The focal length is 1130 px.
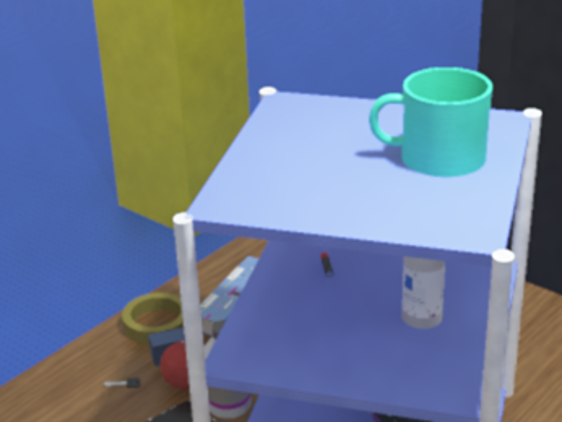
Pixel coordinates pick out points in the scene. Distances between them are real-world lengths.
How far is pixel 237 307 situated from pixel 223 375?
0.13m

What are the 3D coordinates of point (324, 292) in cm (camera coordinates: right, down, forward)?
(5.3, 10.1, 138.4)

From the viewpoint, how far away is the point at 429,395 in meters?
1.21

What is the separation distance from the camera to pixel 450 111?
1.17m

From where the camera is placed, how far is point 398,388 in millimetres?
1223

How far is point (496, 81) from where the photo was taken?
8.456 feet

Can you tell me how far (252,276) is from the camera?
1.42 m

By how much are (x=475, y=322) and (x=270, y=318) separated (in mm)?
240

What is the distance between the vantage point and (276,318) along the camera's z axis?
134.1cm

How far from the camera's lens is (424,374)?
48.95 inches

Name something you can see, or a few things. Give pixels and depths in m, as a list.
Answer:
- mug (440, 125): 1.176 m

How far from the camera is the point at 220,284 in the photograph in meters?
1.74

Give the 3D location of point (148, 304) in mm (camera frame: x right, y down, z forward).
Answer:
(-203, 144, 1729)
